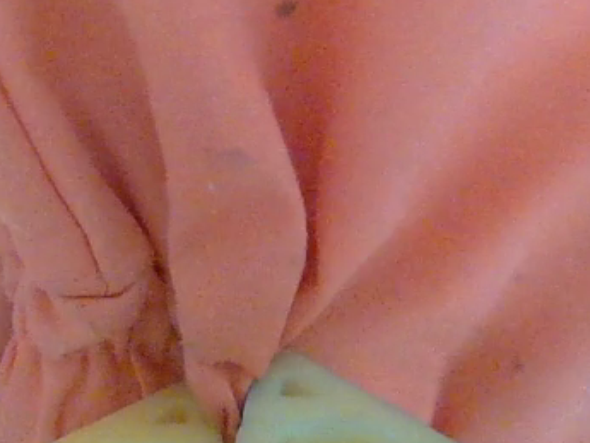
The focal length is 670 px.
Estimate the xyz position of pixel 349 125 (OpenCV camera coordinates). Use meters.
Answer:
(0.007, -0.013, 0.091)

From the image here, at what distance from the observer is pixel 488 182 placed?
105 millimetres

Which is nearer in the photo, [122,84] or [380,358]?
[122,84]

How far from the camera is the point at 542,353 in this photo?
0.389 feet

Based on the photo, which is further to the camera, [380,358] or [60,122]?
[380,358]

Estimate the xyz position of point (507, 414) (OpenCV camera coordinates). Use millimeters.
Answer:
(35, 32, 119)

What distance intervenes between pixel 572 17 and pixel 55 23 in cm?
7.3

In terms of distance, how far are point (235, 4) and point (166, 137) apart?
0.019 m

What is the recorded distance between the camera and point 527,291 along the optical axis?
0.114 metres

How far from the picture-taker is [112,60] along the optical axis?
0.266ft

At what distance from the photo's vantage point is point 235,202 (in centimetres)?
8.7

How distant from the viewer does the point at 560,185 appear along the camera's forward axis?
0.354ft

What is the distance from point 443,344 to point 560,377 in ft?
0.076

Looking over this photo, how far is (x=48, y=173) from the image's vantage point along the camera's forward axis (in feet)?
0.279

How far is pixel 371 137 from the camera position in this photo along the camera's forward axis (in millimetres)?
92

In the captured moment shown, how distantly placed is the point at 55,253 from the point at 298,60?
4.2cm

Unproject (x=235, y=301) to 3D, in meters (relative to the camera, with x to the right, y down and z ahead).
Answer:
(-0.008, 0.010, 0.088)

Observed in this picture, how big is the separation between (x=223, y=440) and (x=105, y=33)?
4.9 centimetres

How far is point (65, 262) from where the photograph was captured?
0.292ft
